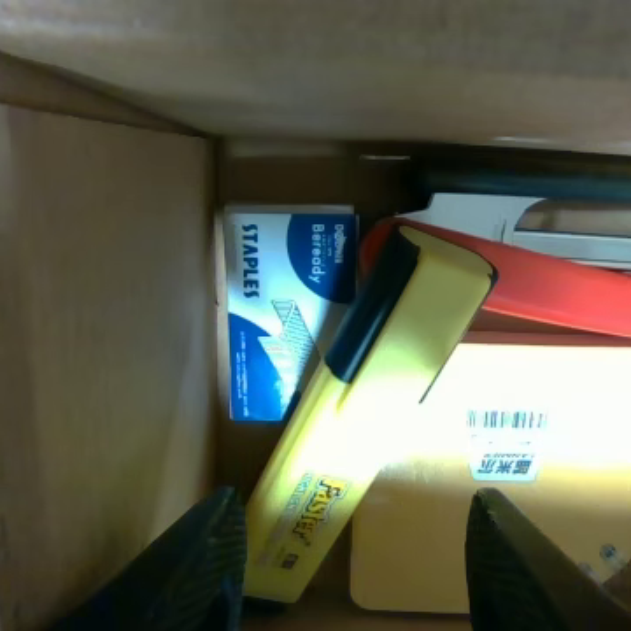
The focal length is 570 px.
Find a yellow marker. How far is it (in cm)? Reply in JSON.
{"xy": [407, 321], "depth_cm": 11.0}
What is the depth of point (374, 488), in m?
0.145
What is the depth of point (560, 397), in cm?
14.2
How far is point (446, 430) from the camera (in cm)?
14.2
